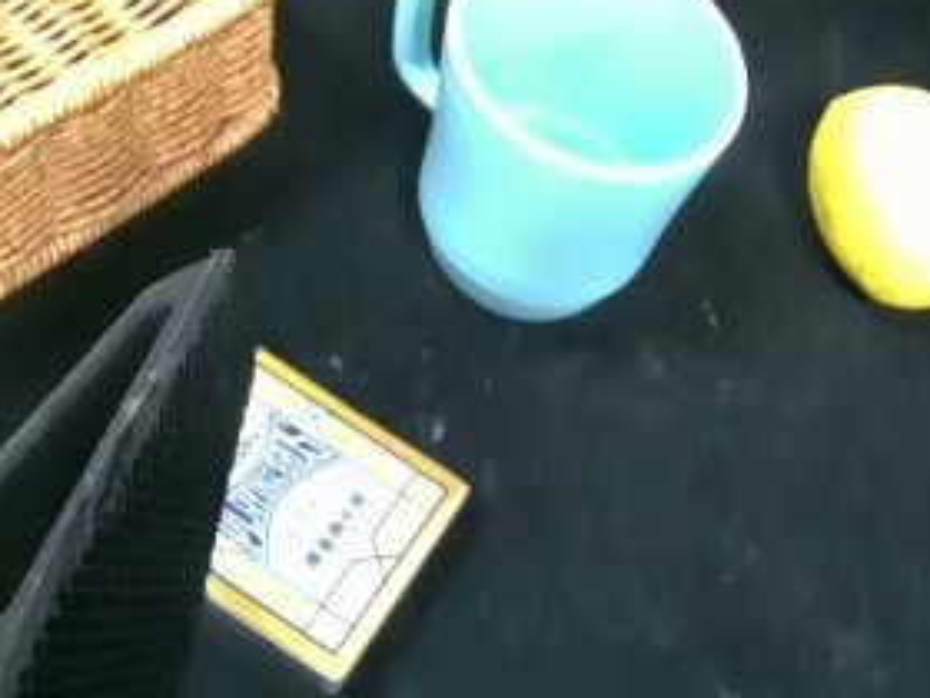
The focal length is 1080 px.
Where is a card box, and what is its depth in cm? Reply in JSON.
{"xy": [317, 530], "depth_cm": 27.6}
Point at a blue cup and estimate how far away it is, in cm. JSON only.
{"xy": [566, 94], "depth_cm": 33.2}
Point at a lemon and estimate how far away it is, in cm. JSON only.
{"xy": [915, 197], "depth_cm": 34.5}
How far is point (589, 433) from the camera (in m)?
0.327
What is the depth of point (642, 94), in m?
0.317
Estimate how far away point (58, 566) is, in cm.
7.8
